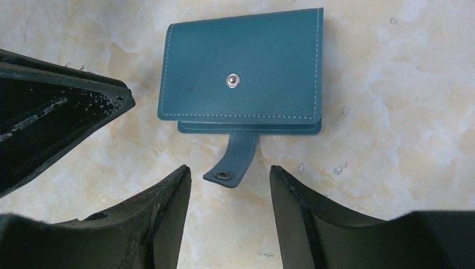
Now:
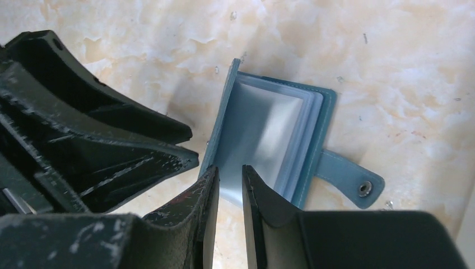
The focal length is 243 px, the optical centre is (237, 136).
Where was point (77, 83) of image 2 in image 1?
moved
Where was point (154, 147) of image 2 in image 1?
moved
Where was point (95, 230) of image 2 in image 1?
on the gripper
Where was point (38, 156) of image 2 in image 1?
out of view
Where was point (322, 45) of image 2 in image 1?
[448, 196]
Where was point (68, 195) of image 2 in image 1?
moved
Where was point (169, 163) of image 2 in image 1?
moved
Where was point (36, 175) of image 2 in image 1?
out of view
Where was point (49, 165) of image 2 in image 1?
out of view
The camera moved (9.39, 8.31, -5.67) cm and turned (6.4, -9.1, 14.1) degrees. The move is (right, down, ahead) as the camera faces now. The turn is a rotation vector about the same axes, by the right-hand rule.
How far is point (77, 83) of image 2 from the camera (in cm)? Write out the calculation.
Same point in image 1: it moved, so can't triangulate
Depth by eye ≈ 16.1 cm
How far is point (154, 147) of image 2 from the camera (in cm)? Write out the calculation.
Same point in image 1: it moved, so can't triangulate
Depth by eye ≈ 16.0 cm
